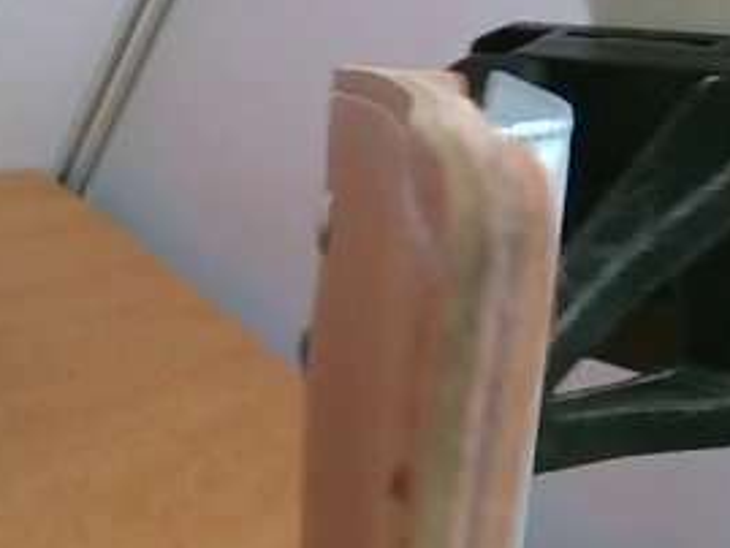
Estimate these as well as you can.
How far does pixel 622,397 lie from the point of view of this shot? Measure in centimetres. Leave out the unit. 17.3
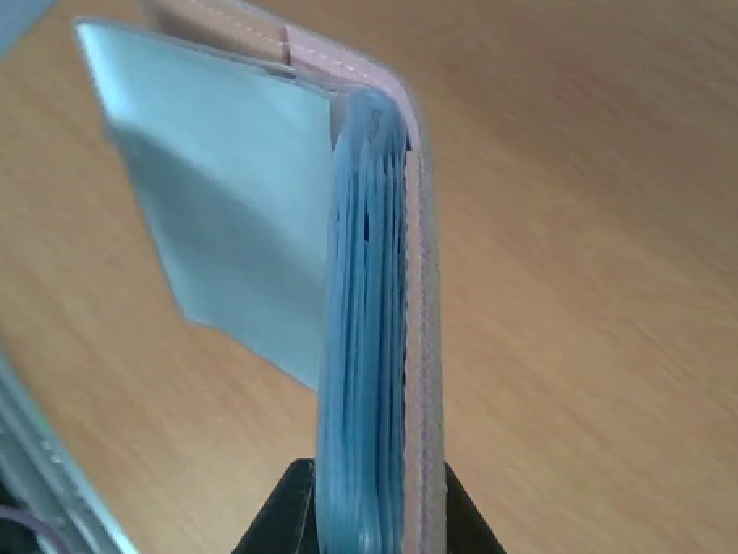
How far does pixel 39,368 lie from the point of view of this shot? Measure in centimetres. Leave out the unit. 45.2
